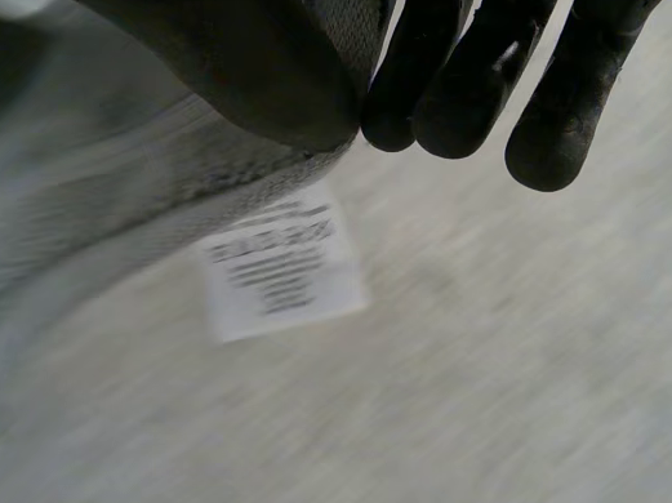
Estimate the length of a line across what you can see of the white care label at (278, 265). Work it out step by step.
True span ≈ 14.9 cm
Opposite edges: (207, 289), (349, 242)
Apparent span = √((349 - 207)² + (289 - 242)²) = 150 px
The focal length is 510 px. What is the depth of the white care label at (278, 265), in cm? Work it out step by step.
Depth = focal length · true span / apparent span = 510 · 14.9 / 150 = 50.7 cm
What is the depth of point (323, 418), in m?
0.47
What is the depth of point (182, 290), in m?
0.50
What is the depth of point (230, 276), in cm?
50.9
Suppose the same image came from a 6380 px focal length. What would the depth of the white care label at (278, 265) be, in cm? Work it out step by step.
Depth = focal length · true span / apparent span = 6380 · 14.9 / 150 = 633.7 cm
